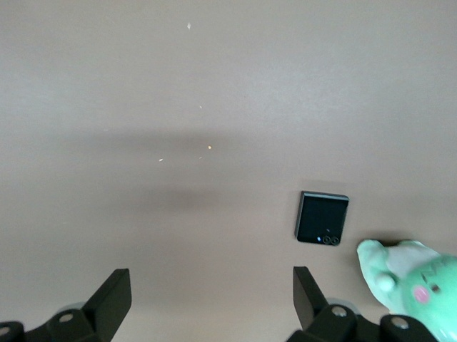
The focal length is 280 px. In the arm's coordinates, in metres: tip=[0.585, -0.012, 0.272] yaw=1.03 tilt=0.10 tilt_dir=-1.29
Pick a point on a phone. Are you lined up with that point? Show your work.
Phone: pixel (323, 219)
Where the gripper would land: (233, 176)
Error right in the picture ≈ 0.140 m
Error up in the picture ≈ -0.069 m
Picture right, in the arm's axes = (cos(yaw), sin(yaw)) = (cos(1.03), sin(1.03)) = (0.515, 0.857)
Picture up, in the arm's axes = (-sin(yaw), cos(yaw)) = (-0.857, 0.515)
Move = error right × picture right + error up × picture up = 0.140 × (0.515, 0.857) + (-0.069) × (-0.857, 0.515) = (0.131, 0.084) m
Target = tip + move = (0.585, -0.012) + (0.131, 0.084) = (0.716, 0.072) m
Distance to move = √(0.131² + 0.084²) = 0.156 m
Lined up (within 0.02 m)? 0.156 ≥ 0.02, so no
